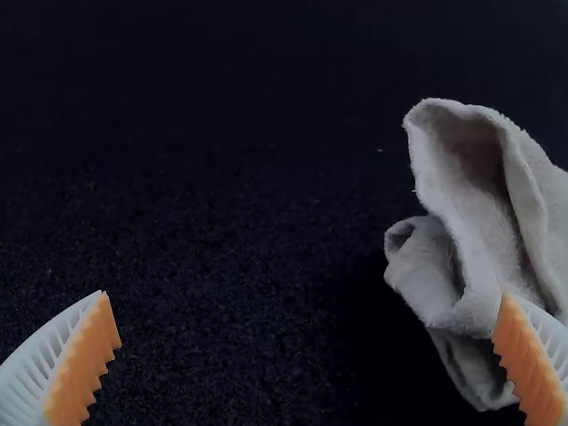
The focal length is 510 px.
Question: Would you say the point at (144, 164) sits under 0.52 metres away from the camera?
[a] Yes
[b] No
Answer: a

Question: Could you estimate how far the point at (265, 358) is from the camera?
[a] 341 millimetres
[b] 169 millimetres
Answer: b

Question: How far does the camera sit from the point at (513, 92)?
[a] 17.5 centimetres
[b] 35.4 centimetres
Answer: b

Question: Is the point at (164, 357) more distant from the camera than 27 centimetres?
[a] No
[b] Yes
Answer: a

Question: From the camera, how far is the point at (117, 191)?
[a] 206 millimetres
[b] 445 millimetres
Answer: a

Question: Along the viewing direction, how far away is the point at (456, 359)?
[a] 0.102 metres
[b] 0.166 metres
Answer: b

